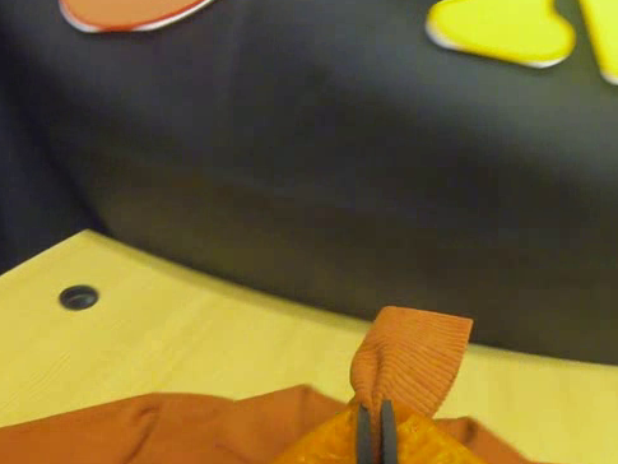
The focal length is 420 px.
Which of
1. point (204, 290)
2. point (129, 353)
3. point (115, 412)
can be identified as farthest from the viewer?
point (204, 290)

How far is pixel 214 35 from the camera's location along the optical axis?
1.116 ft

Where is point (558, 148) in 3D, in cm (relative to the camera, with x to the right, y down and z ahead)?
(20.8, -8.1, 29.2)

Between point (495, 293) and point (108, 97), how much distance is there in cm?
49.3

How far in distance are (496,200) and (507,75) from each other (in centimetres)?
12.7

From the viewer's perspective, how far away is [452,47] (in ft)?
0.948

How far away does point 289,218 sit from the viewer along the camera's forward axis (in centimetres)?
42.0

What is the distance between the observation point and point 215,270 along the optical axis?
1.705 feet

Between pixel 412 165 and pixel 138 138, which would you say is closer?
pixel 412 165

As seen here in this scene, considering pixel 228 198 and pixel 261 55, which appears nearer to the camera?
pixel 261 55

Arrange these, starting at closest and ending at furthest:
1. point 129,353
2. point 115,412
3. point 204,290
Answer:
1. point 115,412
2. point 129,353
3. point 204,290

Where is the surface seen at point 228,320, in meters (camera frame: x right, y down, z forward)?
(-0.096, 0.116, 0.464)

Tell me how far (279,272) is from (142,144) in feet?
0.755

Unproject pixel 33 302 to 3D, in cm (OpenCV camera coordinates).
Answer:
(-35.9, 10.0, 43.2)

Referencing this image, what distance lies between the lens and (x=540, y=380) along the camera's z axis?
39.3 cm

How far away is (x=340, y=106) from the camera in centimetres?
34.0

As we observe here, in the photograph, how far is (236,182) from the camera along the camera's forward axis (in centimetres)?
41.4

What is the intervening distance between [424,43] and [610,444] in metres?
0.492

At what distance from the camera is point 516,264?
1.207ft

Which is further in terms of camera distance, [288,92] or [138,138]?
[138,138]

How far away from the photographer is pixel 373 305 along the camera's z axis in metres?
0.465

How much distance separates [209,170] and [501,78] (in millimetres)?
297

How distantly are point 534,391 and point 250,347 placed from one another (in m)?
0.324
